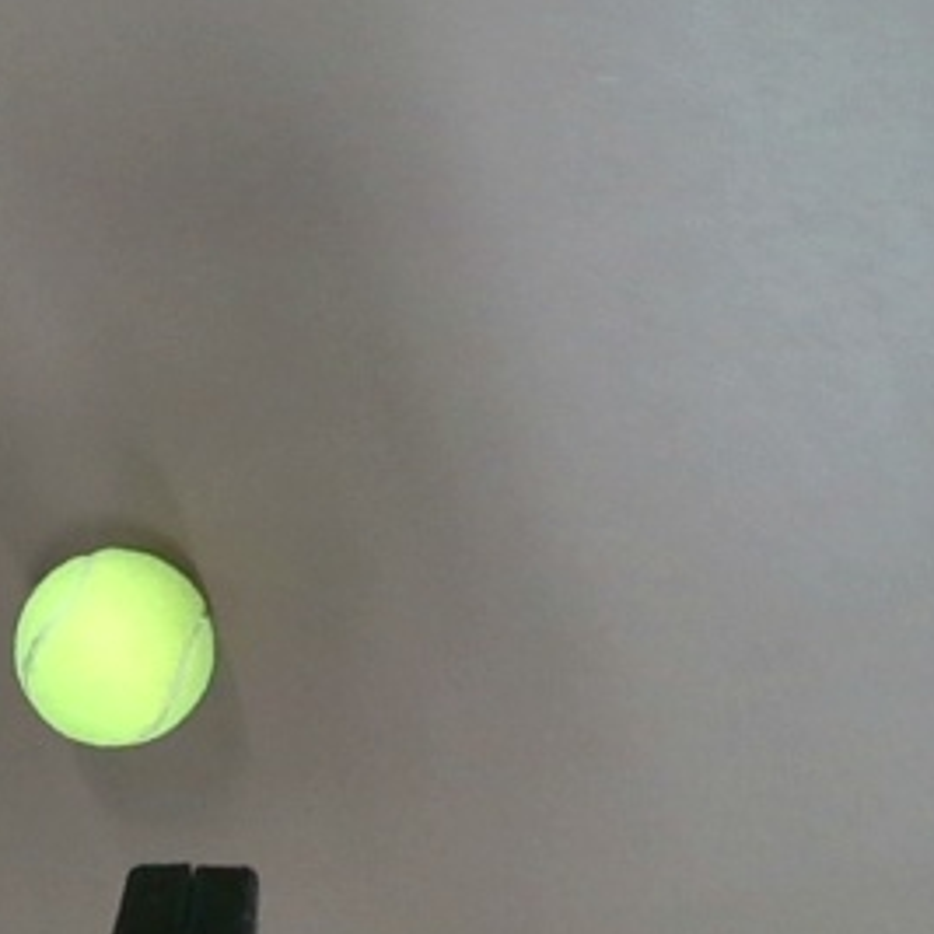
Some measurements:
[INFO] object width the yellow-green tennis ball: 0.061 metres
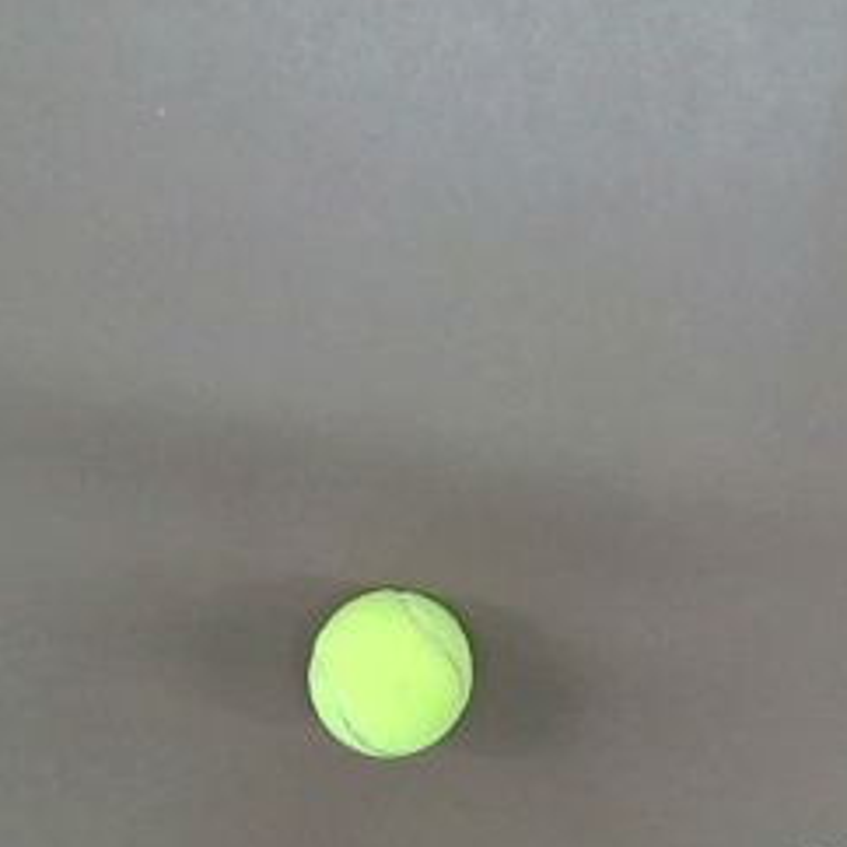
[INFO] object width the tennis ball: 0.066 metres
